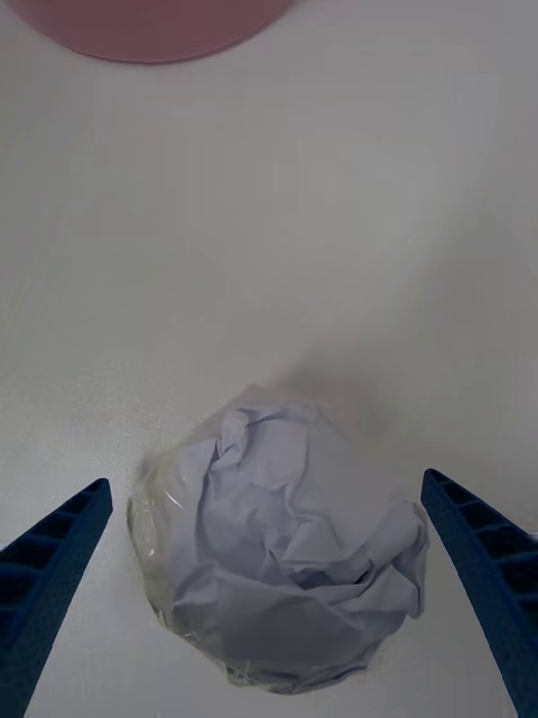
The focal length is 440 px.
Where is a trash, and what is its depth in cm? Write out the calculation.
Location: (268, 540)
Opposite edges: (185, 639), (364, 463)
Size in the image = √((364 - 185)² + (639 - 463)²) = 251 px
Physical size ≈ 5.2 cm
Depth = focal length · physical size / size in the image = 440 · 5.2 / 251 = 9.1 cm
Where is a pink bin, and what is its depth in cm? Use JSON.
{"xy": [129, 30], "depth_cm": 17.2}
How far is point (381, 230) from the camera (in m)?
0.171
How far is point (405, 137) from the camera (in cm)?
17.5
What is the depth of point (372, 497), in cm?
9.3
